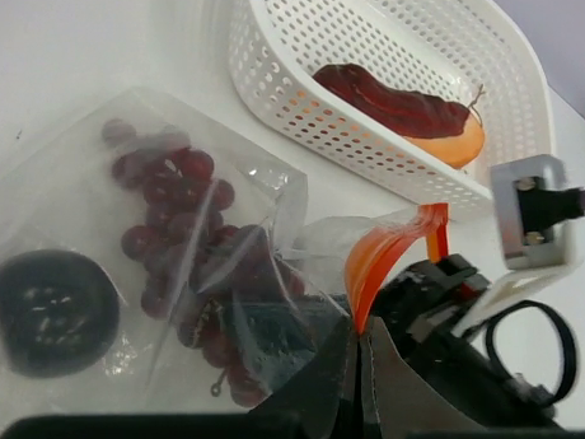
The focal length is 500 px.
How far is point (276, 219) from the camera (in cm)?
37.6
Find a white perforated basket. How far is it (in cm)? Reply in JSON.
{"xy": [324, 18], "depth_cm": 46.0}
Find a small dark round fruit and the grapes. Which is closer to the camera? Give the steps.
Small dark round fruit: at (51, 311), depth ~ 25.5 cm
Grapes: at (178, 234), depth ~ 31.7 cm
Depths: 25.5 < 31.7
Answer: small dark round fruit
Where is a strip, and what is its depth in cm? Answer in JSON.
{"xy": [382, 260], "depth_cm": 13.9}
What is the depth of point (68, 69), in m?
0.30
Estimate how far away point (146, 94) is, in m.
0.33
